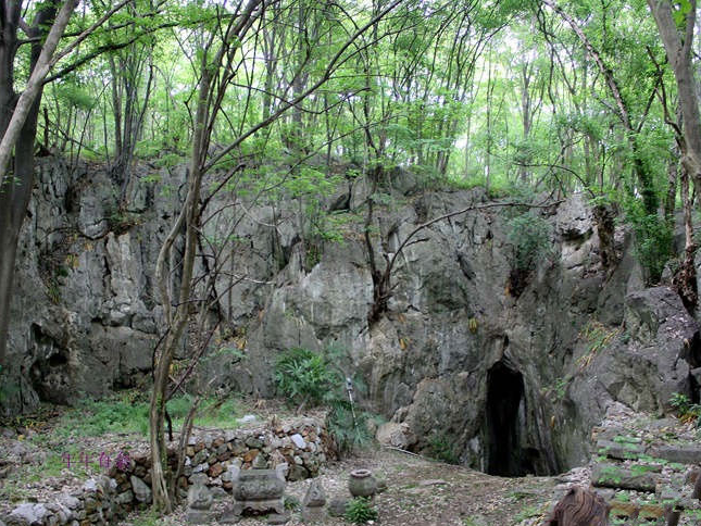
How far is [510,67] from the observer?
1647 cm

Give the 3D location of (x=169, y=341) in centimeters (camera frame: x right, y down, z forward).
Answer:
(-214, 93, 647)

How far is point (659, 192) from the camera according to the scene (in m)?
8.97

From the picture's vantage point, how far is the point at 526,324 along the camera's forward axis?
12369 mm

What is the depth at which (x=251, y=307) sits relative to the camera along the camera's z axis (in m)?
12.2

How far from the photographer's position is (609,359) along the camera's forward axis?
8.90 meters

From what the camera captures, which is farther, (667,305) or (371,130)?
(371,130)

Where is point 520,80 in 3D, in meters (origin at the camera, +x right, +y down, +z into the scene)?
(4.96, -5.34, 16.52)

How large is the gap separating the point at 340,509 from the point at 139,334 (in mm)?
6573

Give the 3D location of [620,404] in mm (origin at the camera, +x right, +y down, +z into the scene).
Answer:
(3867, 2039, 8151)

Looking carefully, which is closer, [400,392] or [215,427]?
[215,427]

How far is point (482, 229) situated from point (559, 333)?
10.0 ft

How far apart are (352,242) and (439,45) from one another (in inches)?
224

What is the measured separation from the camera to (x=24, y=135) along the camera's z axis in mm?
8046

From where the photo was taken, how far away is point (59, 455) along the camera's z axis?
21.9 ft

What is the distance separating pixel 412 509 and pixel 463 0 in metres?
11.1

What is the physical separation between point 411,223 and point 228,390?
18.3ft

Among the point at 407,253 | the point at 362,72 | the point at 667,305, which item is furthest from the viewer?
the point at 407,253

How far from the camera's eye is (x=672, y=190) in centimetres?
884

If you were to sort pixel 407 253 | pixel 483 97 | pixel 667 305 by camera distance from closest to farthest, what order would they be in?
1. pixel 667 305
2. pixel 407 253
3. pixel 483 97

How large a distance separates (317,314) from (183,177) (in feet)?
15.5

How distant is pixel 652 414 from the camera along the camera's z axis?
7.53 meters

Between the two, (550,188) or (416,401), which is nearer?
(416,401)
